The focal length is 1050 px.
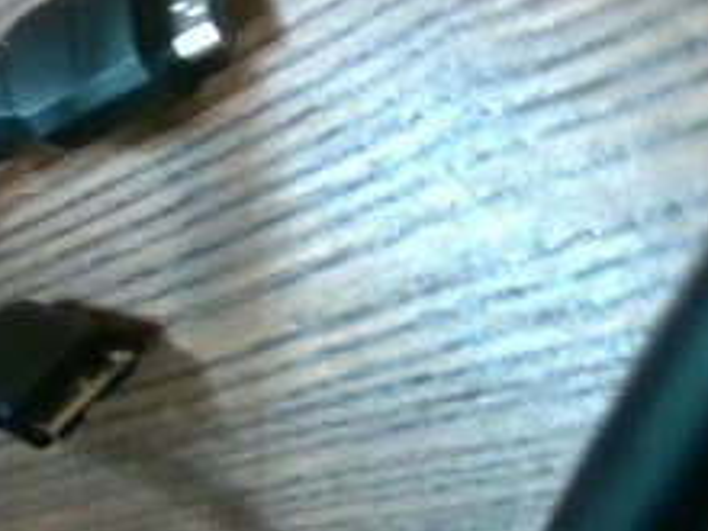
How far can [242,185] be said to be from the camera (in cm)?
11.7

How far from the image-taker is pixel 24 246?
5.69 inches

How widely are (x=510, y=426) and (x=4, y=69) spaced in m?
0.067

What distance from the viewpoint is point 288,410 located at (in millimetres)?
114

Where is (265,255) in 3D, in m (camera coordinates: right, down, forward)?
(-0.009, -0.001, 0.116)

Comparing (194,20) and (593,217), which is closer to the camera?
(593,217)

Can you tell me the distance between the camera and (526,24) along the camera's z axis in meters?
0.094

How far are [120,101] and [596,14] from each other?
0.050 meters

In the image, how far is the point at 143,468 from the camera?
5.15 inches

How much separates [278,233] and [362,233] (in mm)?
12

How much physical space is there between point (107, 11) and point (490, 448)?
58 millimetres

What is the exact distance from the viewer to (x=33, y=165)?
0.142 m

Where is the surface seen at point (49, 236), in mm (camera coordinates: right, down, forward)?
(-38, -3, 141)

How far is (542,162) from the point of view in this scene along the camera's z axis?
93 millimetres

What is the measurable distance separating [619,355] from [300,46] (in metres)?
0.047

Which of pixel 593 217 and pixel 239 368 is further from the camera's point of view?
pixel 239 368

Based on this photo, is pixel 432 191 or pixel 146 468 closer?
pixel 432 191

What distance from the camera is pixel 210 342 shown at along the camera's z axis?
0.400 ft

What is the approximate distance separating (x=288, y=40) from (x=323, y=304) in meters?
0.028

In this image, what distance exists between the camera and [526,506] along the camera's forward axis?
95mm

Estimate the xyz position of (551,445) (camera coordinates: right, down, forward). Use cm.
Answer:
(1.8, 1.6, 9.3)
